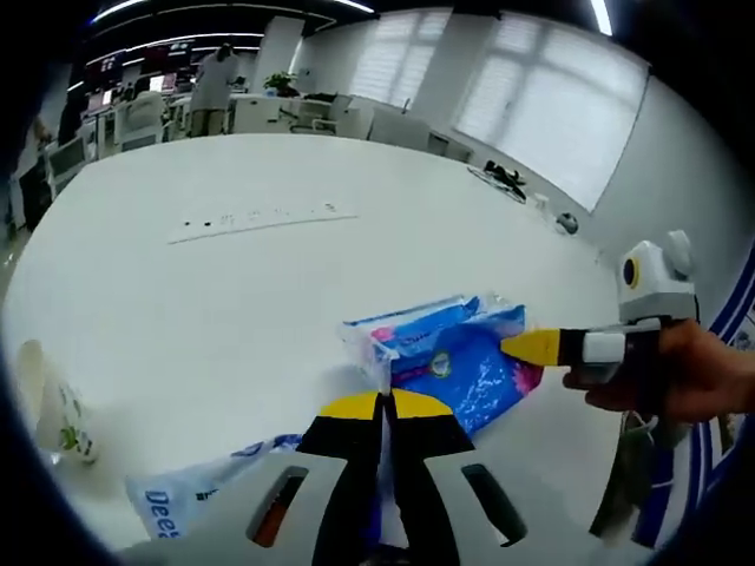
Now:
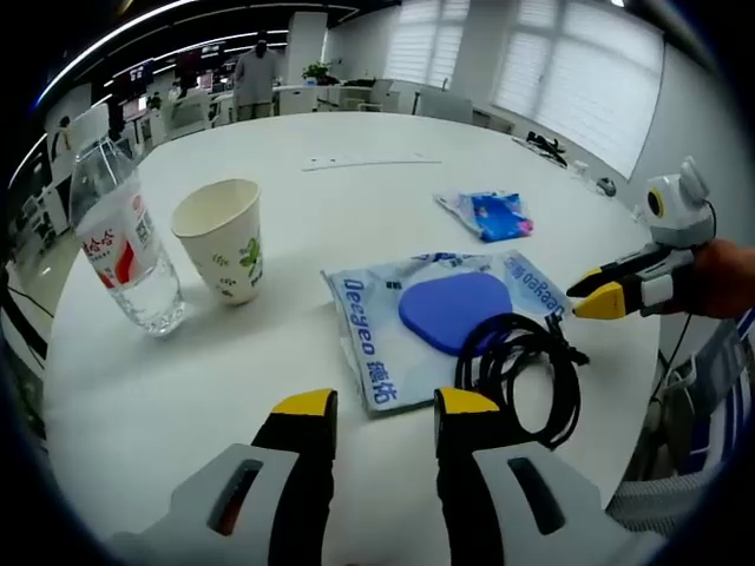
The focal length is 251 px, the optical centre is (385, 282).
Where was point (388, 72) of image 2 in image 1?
[352, 88]
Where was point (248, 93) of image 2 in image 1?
[202, 100]
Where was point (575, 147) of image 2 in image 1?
[536, 179]
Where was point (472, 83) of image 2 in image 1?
[435, 105]
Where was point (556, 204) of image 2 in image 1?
[509, 270]
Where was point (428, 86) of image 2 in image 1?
[389, 106]
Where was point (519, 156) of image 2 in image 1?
[472, 194]
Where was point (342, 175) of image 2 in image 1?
[207, 253]
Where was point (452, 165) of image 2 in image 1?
[372, 222]
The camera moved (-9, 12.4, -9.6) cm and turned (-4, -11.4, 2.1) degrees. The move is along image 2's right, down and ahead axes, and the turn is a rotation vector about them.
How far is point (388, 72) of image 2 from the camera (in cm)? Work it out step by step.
In image 1: (352, 88)
Lens distortion: too large to triangulate
Estimated depth ~ 320.8 cm
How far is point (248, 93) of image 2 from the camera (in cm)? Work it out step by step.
In image 1: (202, 100)
Lens distortion: too large to triangulate
Estimated depth ~ 162.1 cm
